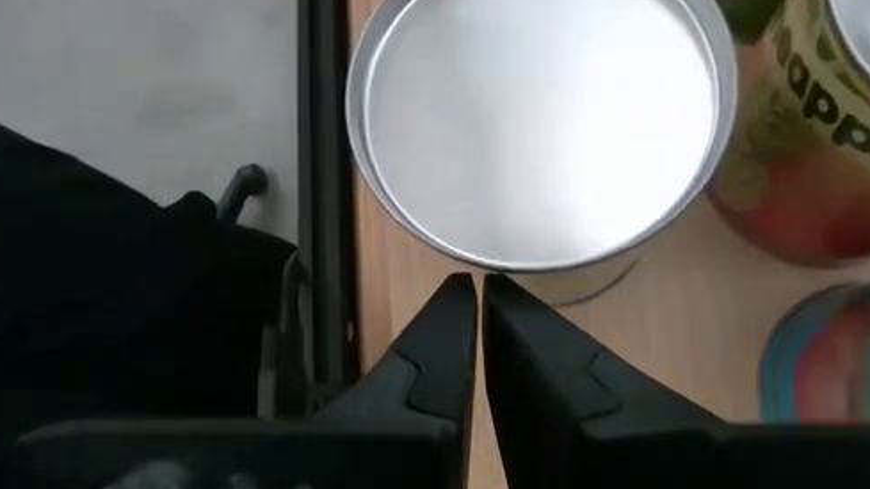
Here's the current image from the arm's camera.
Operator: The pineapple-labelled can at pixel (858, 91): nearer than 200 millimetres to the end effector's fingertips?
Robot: Yep.
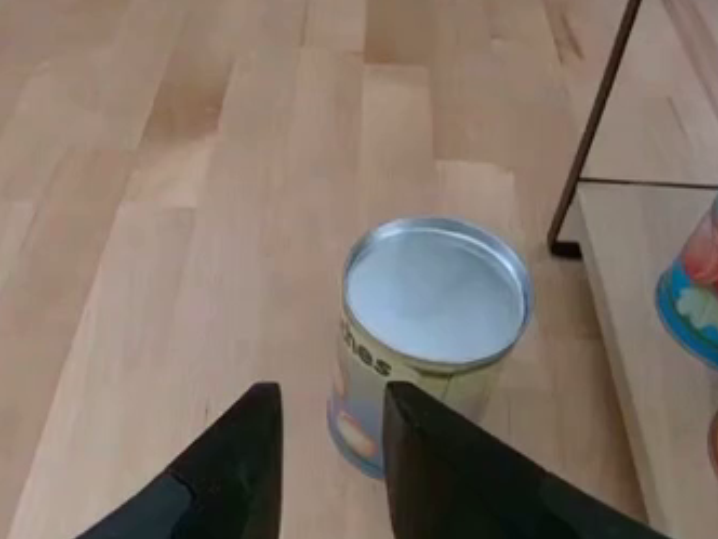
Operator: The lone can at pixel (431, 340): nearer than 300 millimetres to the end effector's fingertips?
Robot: Yep.
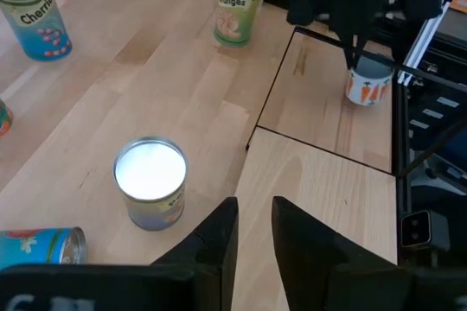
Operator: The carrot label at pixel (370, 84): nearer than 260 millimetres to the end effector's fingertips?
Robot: Nope.
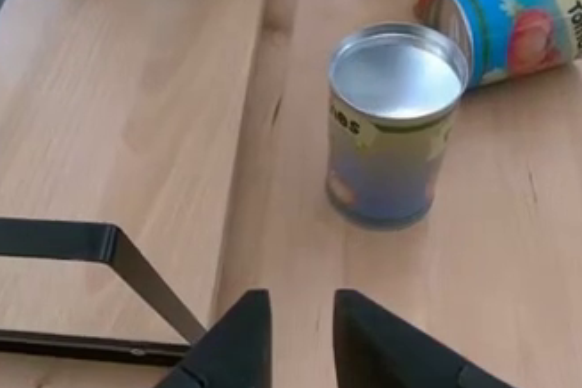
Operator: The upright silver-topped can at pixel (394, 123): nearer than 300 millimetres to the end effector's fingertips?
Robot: Yep.
